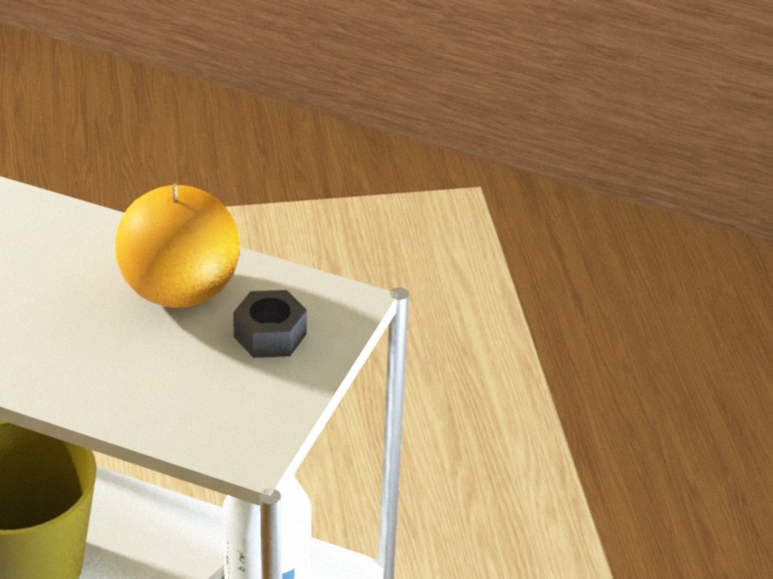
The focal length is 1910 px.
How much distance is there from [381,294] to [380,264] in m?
1.023

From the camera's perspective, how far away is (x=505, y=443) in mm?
1821

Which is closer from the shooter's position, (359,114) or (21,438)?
(21,438)

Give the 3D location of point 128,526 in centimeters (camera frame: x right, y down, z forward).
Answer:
(-15.5, 14.3, 114.9)

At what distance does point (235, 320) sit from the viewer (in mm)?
956

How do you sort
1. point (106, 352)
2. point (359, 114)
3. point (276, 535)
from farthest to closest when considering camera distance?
point (359, 114) > point (106, 352) > point (276, 535)

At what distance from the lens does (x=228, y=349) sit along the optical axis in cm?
95.9

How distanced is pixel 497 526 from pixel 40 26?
2.298 metres

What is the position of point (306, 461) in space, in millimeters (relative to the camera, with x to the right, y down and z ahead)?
(-75, 162, 1795)

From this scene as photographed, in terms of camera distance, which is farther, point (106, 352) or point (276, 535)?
point (106, 352)

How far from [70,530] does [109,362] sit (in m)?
0.154

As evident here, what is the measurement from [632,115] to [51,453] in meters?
2.326

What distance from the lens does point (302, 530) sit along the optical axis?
103.2 cm

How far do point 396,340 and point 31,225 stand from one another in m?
0.207

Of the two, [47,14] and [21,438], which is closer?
[21,438]

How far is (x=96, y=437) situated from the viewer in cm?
90.9

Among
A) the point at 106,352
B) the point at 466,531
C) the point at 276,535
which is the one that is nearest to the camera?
the point at 276,535

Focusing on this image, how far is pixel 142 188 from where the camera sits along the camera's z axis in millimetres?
3415

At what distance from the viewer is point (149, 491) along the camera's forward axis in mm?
1171

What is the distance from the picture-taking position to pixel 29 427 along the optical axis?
92.4cm

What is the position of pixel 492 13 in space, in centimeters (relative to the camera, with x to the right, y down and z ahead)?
(18.4, -48.0, 330.7)

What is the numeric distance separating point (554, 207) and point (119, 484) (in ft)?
7.544

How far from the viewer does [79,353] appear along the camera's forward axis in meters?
0.953
